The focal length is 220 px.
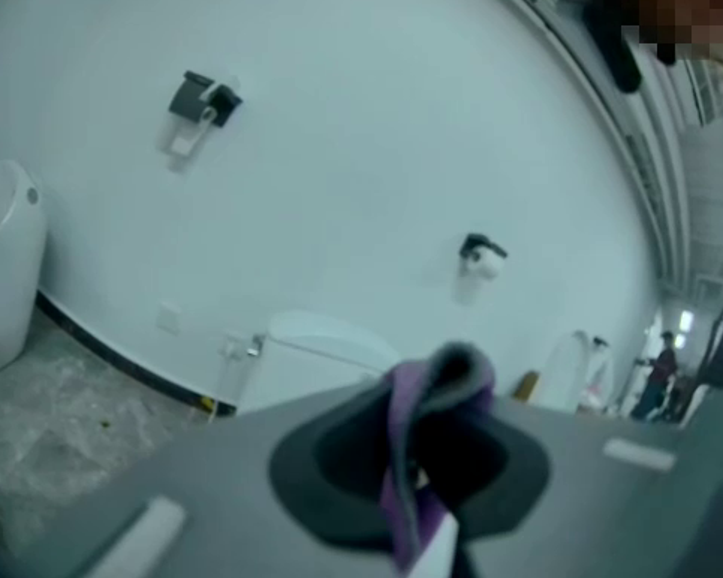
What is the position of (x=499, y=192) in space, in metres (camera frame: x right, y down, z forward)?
(0.574, -0.408, 0.784)

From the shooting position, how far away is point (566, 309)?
3.538ft

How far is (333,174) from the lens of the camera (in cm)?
66.5

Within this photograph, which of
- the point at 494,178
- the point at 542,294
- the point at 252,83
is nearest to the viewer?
the point at 252,83

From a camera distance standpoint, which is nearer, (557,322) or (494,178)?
(494,178)

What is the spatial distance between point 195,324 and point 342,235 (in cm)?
58.7

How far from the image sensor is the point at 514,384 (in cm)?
111.6

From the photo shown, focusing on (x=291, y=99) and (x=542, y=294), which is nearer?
(x=291, y=99)

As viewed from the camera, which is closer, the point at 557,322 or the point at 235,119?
the point at 235,119

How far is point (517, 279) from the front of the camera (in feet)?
3.009

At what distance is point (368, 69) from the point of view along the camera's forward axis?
575 millimetres

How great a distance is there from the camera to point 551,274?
968mm

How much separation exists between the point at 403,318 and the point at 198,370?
794 mm

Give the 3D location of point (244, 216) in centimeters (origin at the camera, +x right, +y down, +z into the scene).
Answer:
(-36.7, -21.7, 65.4)

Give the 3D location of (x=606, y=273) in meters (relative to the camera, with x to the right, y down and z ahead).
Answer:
(1.893, -0.080, 1.135)

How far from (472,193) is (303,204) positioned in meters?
0.633

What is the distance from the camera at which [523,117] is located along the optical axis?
705 millimetres

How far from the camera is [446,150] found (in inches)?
27.59

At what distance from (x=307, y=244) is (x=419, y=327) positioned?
523mm

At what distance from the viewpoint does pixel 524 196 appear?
2.669ft

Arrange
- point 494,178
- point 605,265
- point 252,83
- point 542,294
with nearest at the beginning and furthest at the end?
point 252,83 < point 494,178 < point 542,294 < point 605,265

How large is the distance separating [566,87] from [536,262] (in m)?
1.155

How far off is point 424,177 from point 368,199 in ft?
0.728
